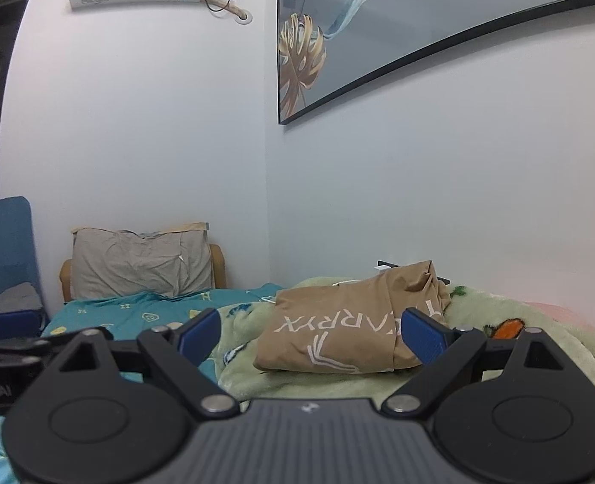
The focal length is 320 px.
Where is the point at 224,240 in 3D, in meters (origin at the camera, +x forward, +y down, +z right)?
(1.605, -0.005, -0.377)

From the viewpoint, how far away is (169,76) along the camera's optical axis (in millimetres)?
1393

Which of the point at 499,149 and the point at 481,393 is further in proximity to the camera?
the point at 499,149

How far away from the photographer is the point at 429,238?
68.9 cm

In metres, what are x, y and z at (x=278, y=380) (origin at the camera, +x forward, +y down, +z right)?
(0.409, 0.191, -0.028)

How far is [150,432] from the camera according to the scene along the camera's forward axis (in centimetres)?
4.5

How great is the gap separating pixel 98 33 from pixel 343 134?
4.873 feet

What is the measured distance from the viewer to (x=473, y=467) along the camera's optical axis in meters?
0.04

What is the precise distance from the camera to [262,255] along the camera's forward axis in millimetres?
1695

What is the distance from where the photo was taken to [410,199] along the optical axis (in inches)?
28.77

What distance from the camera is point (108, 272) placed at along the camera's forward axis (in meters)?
1.19

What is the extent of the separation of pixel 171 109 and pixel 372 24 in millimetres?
1111

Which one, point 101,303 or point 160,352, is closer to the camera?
point 160,352

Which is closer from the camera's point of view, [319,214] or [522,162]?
[522,162]

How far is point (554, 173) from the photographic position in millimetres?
391

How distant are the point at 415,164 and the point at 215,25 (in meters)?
1.45

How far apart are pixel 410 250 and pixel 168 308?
0.95 m

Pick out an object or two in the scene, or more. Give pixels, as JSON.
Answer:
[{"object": "green blanket", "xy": [499, 314]}, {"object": "blue folding chair", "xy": [3, 267]}]
